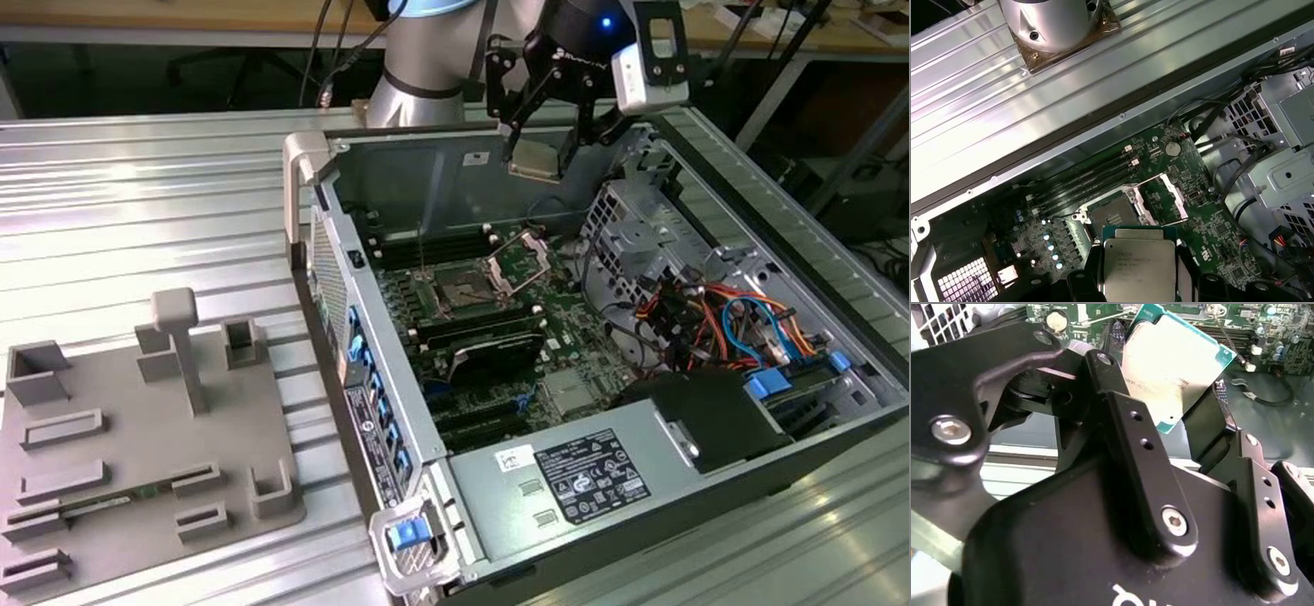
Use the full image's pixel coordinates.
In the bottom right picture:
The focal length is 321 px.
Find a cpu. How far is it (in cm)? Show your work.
Location: (1174, 365)
Endpoints: (1124, 344), (1201, 394)
Apparent size = √((1201 − 1124)² + (394 − 344)²) = 92 px
Actual size ≈ 4.3 cm
Depth = focal length × actual size / apparent size = 321 × 4.3 / 92 = 15.0 cm
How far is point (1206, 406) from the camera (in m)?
0.148
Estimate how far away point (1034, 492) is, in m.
0.067
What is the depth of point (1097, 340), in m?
0.333
